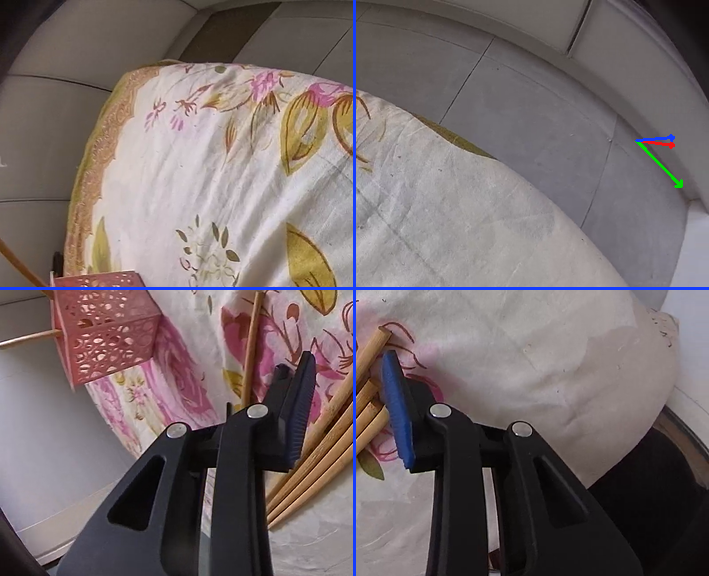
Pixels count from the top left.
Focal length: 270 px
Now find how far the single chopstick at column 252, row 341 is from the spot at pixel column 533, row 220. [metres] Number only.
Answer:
0.170
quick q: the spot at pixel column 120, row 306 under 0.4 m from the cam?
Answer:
yes
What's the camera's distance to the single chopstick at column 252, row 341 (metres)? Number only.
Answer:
0.162
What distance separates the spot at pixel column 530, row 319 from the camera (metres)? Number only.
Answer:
0.107
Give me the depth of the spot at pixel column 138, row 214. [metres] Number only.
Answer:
0.206
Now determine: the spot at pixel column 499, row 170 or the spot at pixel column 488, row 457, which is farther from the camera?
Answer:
spot at pixel column 499, row 170
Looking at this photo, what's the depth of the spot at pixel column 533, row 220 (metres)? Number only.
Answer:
0.101
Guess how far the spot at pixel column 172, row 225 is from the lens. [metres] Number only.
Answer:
0.186
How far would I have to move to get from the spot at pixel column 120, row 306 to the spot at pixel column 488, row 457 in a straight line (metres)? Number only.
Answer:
0.264
